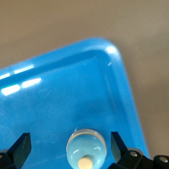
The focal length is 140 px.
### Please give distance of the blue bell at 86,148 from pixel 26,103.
120 mm

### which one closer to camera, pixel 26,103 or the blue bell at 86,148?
the blue bell at 86,148

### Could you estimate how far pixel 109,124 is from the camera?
220 mm

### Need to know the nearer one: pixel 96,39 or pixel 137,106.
pixel 96,39

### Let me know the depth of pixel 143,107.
216 mm

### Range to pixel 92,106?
218 mm

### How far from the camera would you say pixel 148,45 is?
204 mm

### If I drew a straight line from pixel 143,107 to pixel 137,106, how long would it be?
9 mm

